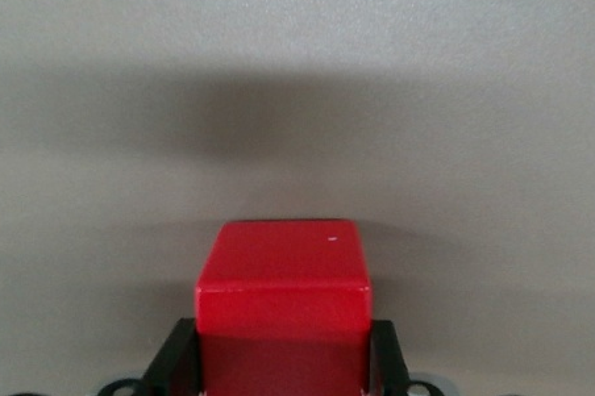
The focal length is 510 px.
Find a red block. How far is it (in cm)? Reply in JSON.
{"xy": [283, 286], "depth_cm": 14.5}
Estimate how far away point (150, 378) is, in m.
0.12
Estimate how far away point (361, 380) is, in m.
0.15
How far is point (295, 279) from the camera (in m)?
0.15
